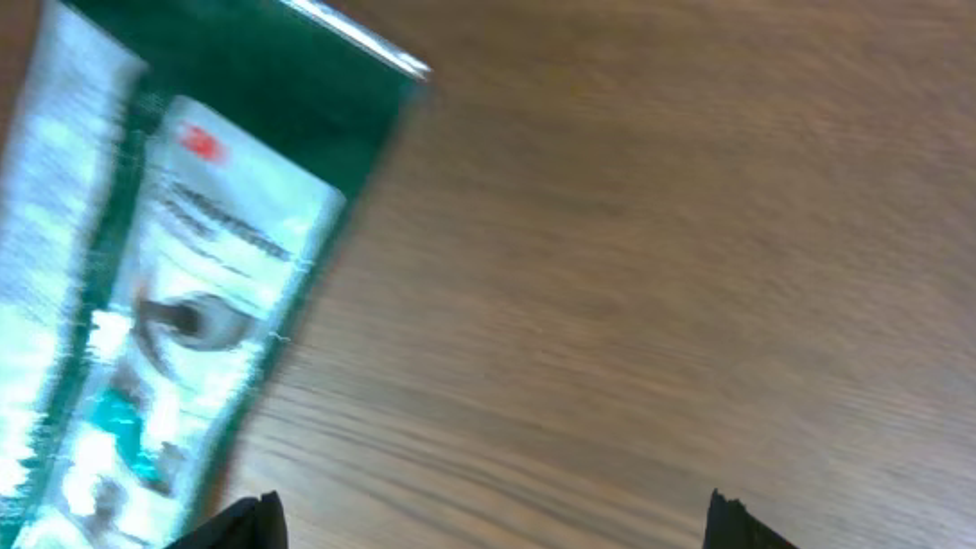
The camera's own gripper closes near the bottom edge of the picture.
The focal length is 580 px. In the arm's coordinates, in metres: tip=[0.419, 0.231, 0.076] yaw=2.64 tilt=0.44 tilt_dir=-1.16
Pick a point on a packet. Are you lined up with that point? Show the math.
Packet: pixel (207, 115)
Where the gripper would land: (577, 398)
Gap right in the picture ≈ -0.126 m
Gap up in the picture ≈ 0.086 m
Picture right, in the arm's axes = (cos(yaw), sin(yaw)) = (cos(2.64), sin(2.64)) = (-0.877, 0.481)
Picture up, in the arm's axes = (-sin(yaw), cos(yaw)) = (-0.481, -0.877)
Move = gap right · picture right + gap up · picture up = -0.126 · (-0.877, 0.481) + 0.086 · (-0.481, -0.877) = (0.069, -0.136) m
Goal = tip + move = (0.419, 0.231) + (0.069, -0.136) = (0.488, 0.095) m
Length of the move = √(0.069² + (-0.136)²) = 0.153 m
Lined up (within 0.02 m)? 0.153 ≥ 0.02, so no
